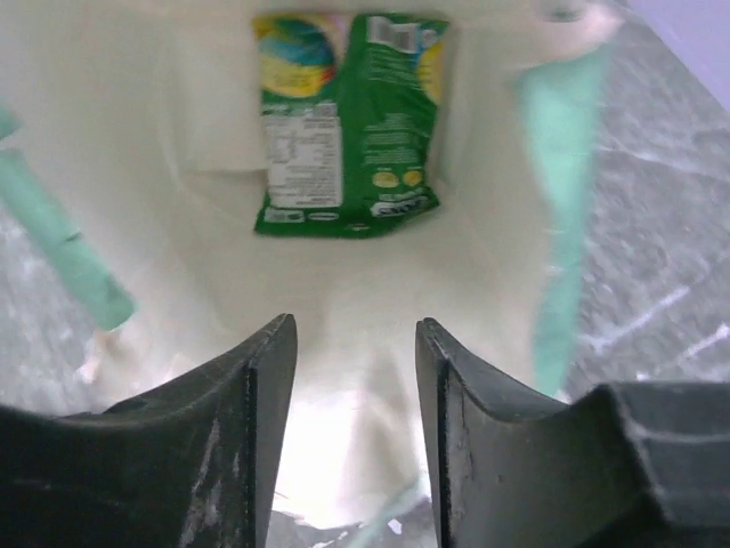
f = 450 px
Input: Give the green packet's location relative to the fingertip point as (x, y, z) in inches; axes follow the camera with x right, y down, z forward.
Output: (-0.5, -5.7, 6.0)
